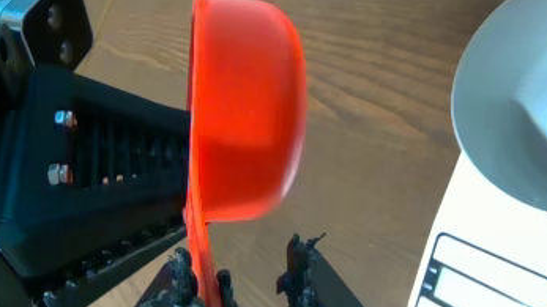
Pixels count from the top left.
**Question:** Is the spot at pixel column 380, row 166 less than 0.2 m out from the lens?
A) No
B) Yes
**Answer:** A

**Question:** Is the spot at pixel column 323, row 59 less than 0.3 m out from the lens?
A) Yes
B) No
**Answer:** B

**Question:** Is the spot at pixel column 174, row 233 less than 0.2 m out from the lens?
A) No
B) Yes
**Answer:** B

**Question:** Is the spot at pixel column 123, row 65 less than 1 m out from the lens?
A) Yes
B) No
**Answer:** A

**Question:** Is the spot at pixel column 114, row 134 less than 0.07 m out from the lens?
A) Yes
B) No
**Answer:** B

